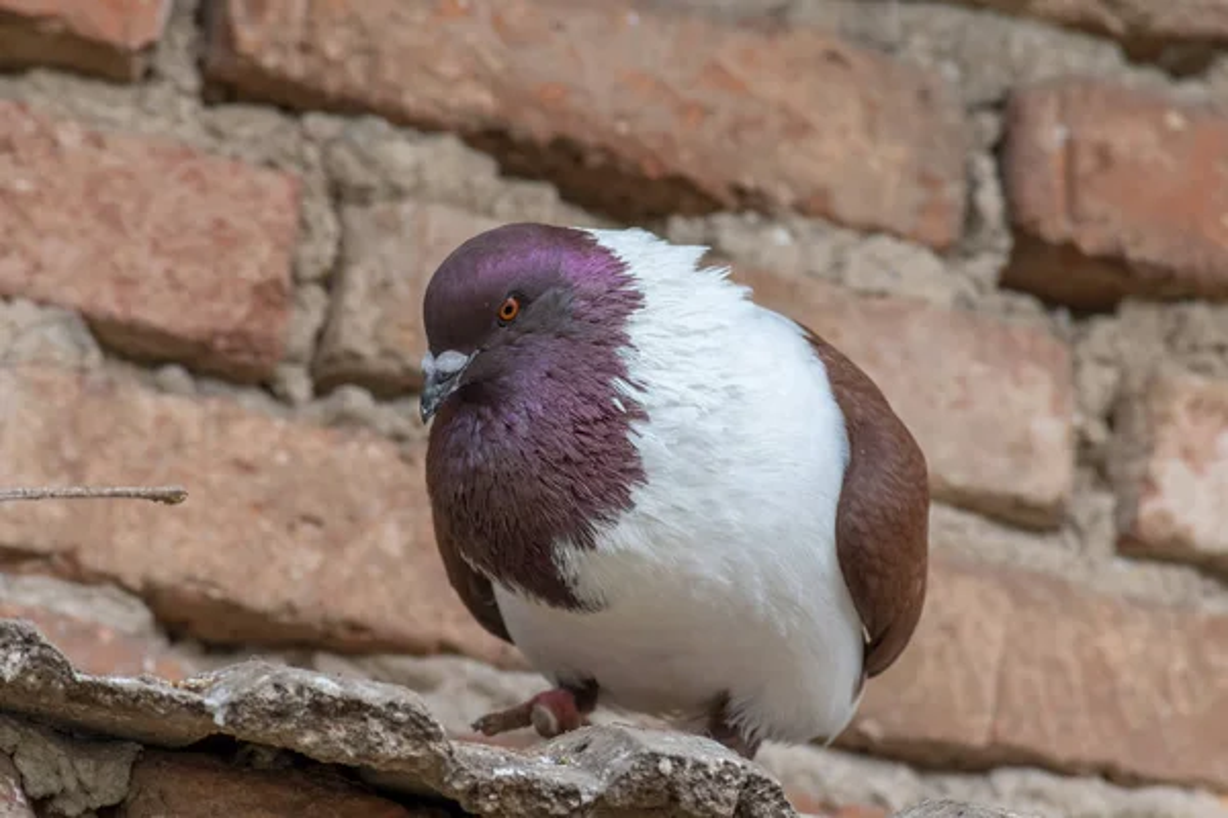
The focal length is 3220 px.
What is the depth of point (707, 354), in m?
1.01
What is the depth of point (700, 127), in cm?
117.5
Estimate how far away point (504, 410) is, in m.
1.00
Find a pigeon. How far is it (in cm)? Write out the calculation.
Location: (666, 489)
Endpoints: (445, 260), (858, 706)
Apparent size = sqrt((858 - 445)^2 + (706 - 260)^2) = 608 px
Physical size ≈ 19.0 cm
Distance = focal length * physical size / apparent size = 3220 * 19.0 / 608 = 100.6 cm
